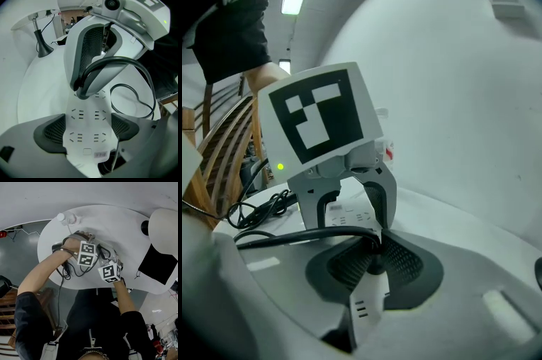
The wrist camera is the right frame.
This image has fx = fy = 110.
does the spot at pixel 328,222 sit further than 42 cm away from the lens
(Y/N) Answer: N
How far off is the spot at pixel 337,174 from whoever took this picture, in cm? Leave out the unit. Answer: 11.1
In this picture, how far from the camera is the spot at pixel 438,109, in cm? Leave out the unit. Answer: 19.5
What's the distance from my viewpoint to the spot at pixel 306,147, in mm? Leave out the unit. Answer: 78
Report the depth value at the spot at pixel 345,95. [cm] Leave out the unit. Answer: 7.0
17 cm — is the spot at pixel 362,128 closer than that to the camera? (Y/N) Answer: Y
